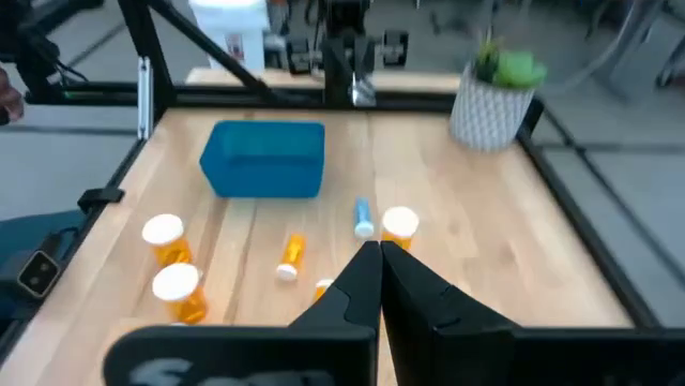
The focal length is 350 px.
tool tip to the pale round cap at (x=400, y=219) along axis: 309 mm.
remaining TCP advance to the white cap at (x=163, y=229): 279 mm.
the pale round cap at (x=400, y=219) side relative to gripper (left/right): Right.
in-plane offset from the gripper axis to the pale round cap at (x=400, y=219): Right 61 mm and down 129 mm.
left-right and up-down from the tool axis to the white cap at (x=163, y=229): Left 229 mm and down 129 mm.
